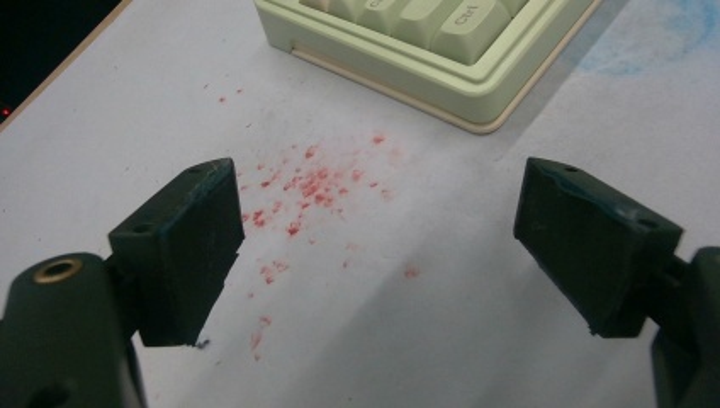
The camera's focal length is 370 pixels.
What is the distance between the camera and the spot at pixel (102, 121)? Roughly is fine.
The spot at pixel (102, 121) appears at a camera distance of 0.26 metres.

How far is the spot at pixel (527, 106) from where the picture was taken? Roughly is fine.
The photo places the spot at pixel (527, 106) at a depth of 0.13 metres.

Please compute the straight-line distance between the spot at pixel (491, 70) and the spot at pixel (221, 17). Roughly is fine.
The estimated distance from the spot at pixel (221, 17) to the spot at pixel (491, 70) is 0.22 metres.

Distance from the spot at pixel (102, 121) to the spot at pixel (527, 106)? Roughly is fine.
The estimated distance from the spot at pixel (102, 121) to the spot at pixel (527, 106) is 0.27 metres.

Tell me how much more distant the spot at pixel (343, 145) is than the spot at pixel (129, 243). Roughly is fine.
In this image, the spot at pixel (343, 145) is behind the spot at pixel (129, 243) by roughly 0.09 metres.

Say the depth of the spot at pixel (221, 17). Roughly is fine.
From the viewpoint of this photo, the spot at pixel (221, 17) is 0.26 metres away.

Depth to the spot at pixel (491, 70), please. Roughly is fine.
The scene depth at the spot at pixel (491, 70) is 0.12 metres.

